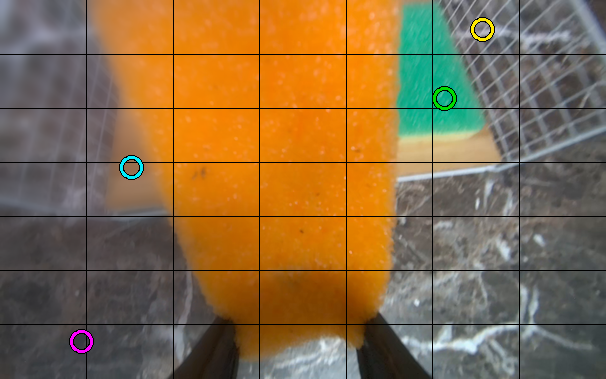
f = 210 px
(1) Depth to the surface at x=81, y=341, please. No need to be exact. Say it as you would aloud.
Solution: fourteen centimetres
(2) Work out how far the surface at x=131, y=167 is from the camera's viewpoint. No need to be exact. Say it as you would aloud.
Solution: fifteen centimetres
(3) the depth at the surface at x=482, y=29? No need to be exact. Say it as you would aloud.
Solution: twenty-two centimetres
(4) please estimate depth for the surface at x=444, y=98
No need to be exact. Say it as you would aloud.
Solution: sixteen centimetres
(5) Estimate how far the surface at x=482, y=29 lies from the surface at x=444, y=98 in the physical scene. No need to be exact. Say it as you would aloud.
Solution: fourteen centimetres
